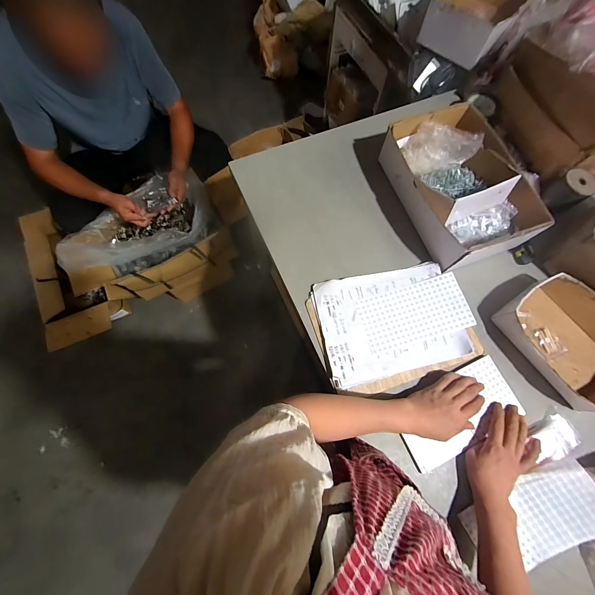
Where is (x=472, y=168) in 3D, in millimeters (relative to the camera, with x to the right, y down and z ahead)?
(420, -308, 658)

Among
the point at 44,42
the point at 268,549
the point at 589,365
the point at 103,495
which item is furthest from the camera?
the point at 103,495

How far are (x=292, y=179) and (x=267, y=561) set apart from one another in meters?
0.69

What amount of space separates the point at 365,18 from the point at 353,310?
3.737ft

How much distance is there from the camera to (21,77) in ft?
2.43

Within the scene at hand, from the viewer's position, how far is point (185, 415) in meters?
1.44

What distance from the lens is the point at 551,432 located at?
52.4cm

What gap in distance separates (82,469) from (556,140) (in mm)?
2080

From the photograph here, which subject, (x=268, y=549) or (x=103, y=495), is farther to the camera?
(x=103, y=495)

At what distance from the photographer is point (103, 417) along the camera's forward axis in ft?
4.29

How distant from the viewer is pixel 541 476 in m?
0.49

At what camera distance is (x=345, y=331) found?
22.76 inches

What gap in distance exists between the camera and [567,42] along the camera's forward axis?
0.64 m

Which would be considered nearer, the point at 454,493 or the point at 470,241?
the point at 454,493

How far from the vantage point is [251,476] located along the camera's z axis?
21.9 cm

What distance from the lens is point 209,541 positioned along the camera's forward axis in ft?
0.51

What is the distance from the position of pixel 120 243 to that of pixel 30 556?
1.49m

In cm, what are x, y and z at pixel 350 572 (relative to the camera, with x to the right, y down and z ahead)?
(3.4, 17.7, 17.7)

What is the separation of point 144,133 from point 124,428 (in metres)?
1.33

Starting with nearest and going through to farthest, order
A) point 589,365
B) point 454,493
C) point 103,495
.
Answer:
point 454,493
point 589,365
point 103,495

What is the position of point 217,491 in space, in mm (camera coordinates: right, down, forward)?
(-58, 140, 198)

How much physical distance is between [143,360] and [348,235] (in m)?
1.26
